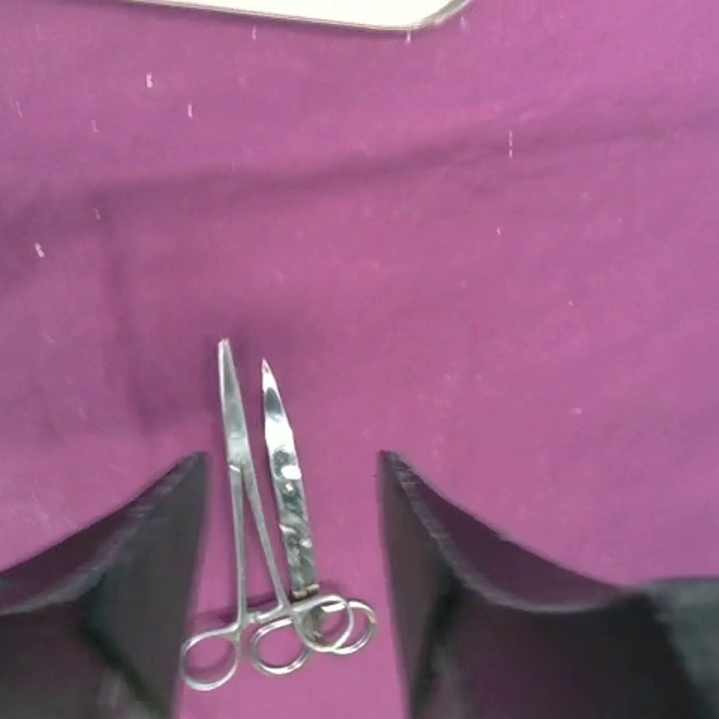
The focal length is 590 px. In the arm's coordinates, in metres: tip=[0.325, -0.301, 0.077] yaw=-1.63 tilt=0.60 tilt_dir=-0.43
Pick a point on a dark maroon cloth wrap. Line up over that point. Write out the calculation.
Dark maroon cloth wrap: pixel (557, 300)
Where the gripper would land: (260, 388)
Gap right in the image ≈ 0.116 m
Gap up in the image ≈ 0.027 m
Image right, in the arm's axes = (cos(yaw), sin(yaw)) = (cos(-1.63), sin(-1.63)) = (-0.059, -0.998)
Image up, in the arm's axes = (-sin(yaw), cos(yaw)) = (0.998, -0.059)
Move = gap right · image right + gap up · image up = 0.116 · (-0.059, -0.998) + 0.027 · (0.998, -0.059) = (0.020, -0.117) m
Goal = tip + move = (0.325, -0.301) + (0.020, -0.117) = (0.345, -0.418) m
Length of the move = √(0.020² + (-0.117)²) = 0.119 m
Lined up before moving (within 0.02 m)? 0.119 ≥ 0.02, so no
